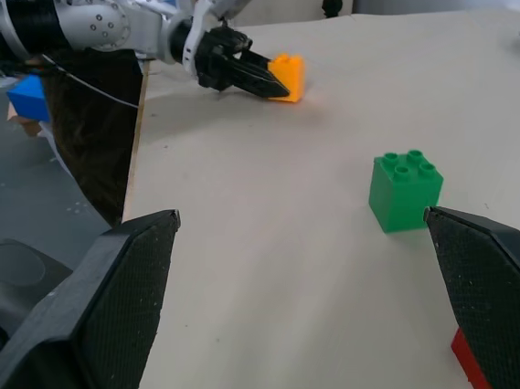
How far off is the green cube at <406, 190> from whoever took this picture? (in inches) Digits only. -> 8.5
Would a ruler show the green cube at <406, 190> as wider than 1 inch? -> yes
